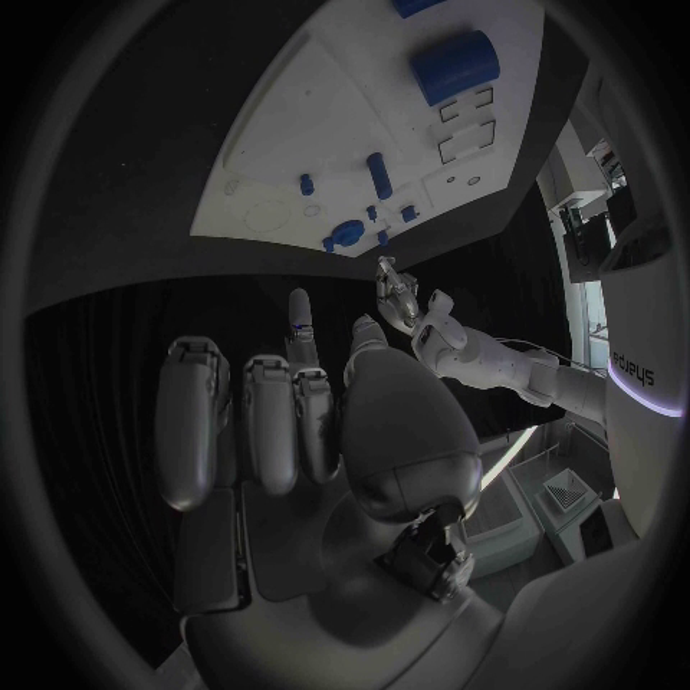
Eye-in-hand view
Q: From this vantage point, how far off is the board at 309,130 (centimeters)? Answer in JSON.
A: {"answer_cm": 11.5}
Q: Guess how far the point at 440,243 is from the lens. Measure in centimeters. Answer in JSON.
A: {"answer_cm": 55.3}
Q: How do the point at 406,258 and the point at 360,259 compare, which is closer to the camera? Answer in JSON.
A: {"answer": "point at 360,259"}
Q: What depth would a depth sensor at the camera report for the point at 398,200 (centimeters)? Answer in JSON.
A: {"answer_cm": 26.2}
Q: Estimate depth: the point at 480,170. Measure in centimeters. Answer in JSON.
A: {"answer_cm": 19.6}
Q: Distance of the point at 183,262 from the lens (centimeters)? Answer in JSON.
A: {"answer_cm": 23.4}
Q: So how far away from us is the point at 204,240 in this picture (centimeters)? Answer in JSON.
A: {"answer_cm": 21.9}
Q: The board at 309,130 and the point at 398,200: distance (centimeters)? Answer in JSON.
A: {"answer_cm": 19.3}
